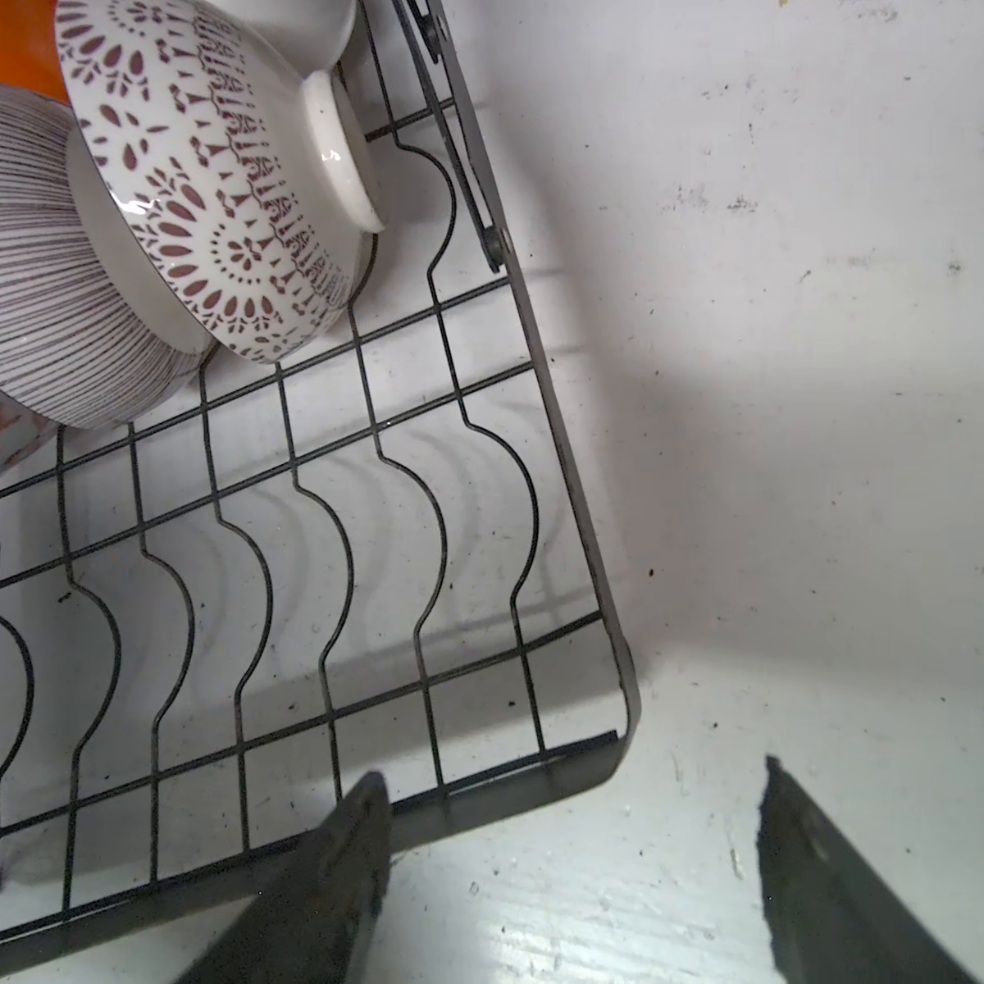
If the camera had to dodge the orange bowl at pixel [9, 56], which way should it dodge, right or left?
right
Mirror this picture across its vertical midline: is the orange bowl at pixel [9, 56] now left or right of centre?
right
